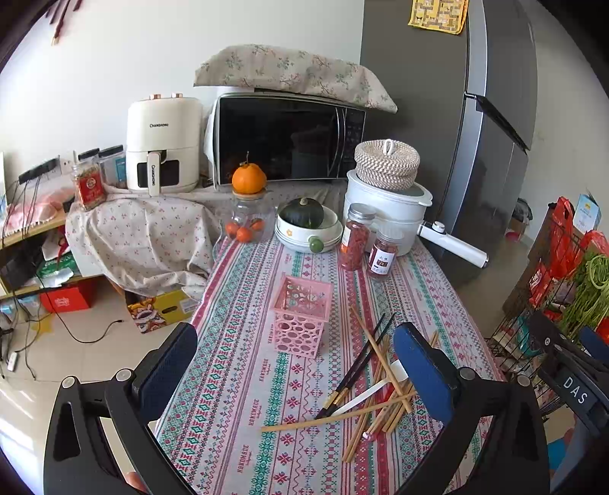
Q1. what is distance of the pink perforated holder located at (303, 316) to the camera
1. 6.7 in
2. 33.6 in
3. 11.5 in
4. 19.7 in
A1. 3. 11.5 in

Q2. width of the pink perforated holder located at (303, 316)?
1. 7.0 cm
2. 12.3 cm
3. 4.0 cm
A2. 1. 7.0 cm

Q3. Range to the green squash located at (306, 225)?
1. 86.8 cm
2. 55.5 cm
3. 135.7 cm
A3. 2. 55.5 cm

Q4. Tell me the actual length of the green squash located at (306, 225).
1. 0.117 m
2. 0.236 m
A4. 1. 0.117 m

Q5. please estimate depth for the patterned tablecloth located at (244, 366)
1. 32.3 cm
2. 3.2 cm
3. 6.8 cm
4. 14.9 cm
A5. 1. 32.3 cm

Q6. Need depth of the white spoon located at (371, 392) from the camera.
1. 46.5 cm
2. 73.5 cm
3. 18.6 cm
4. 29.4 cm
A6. 4. 29.4 cm

